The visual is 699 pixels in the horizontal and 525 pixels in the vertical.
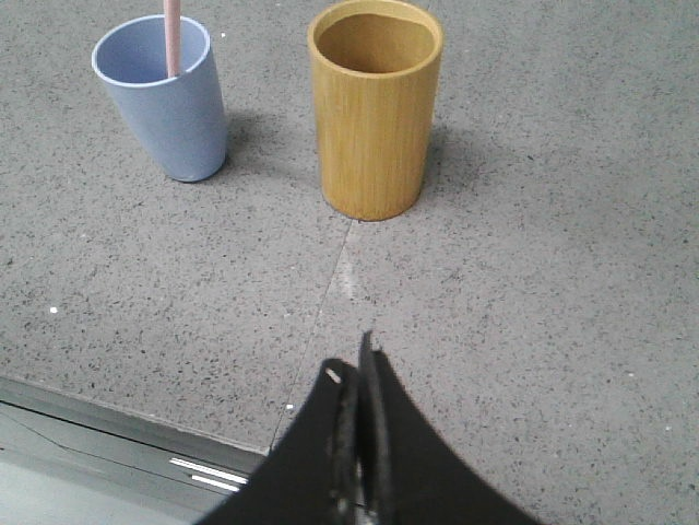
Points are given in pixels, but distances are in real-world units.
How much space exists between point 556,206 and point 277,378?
0.245 metres

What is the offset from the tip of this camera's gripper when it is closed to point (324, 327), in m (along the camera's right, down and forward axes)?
(-0.017, 0.020, 0.243)

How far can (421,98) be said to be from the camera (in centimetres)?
32.4

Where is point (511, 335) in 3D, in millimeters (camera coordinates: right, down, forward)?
(108, 56, 353)

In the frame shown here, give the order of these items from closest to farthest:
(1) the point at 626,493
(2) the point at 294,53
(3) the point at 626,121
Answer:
(1) the point at 626,493, (3) the point at 626,121, (2) the point at 294,53

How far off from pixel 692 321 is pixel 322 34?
0.302 meters

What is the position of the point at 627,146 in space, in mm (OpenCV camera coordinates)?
(232, -85, 447)

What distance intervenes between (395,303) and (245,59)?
0.302 metres

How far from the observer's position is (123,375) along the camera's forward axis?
34.3 cm

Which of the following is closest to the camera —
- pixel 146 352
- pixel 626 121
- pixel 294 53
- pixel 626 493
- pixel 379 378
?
pixel 379 378

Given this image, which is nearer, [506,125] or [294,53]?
[506,125]

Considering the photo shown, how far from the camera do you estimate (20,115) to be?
19.21 inches

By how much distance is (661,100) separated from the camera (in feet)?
1.566

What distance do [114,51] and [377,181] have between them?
0.203 m

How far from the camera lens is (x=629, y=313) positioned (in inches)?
14.15

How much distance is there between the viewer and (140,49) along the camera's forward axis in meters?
0.392

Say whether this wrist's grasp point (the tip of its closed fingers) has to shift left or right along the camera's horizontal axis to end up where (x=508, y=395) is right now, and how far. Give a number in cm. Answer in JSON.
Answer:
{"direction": "right", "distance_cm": 9.6}

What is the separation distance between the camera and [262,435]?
320 mm

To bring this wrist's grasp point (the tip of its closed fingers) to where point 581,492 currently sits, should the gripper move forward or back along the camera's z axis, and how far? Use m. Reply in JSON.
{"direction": "forward", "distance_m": 0.182}

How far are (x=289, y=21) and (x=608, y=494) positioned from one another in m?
0.496

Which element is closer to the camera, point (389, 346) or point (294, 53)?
point (389, 346)

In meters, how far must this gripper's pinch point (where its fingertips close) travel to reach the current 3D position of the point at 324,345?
0.238

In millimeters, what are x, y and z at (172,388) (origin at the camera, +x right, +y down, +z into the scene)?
(-109, 87, 338)

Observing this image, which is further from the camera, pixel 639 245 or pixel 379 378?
pixel 639 245

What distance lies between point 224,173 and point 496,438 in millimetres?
283

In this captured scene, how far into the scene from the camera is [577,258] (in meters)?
0.385

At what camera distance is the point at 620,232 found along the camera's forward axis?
15.63 inches
